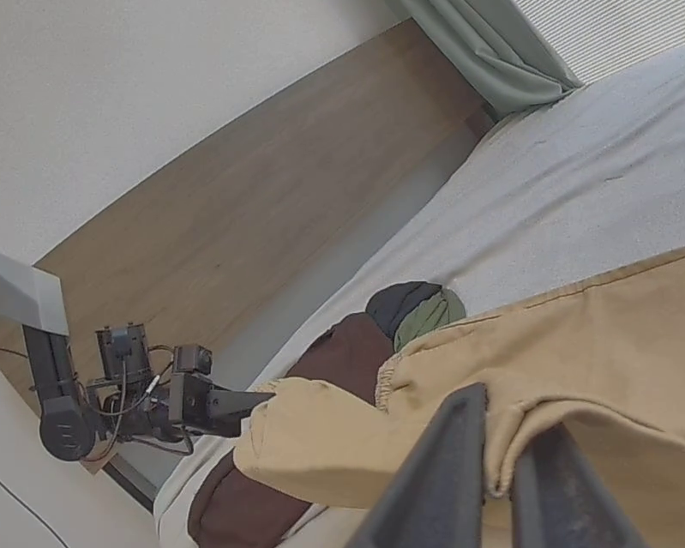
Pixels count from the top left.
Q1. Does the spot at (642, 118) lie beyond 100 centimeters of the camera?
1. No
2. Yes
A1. 1.

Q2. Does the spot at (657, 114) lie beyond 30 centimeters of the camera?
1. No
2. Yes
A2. 2.

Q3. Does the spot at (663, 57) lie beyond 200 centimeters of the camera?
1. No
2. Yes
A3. 1.

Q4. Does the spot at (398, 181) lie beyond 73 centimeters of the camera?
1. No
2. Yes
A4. 2.

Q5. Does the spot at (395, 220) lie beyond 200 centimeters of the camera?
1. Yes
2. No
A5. 2.

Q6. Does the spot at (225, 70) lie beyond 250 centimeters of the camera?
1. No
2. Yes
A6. 1.

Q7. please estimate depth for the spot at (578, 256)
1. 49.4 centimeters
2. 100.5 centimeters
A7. 1.

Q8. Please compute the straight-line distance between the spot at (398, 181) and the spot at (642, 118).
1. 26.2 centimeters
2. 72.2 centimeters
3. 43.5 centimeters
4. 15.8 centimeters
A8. 2.

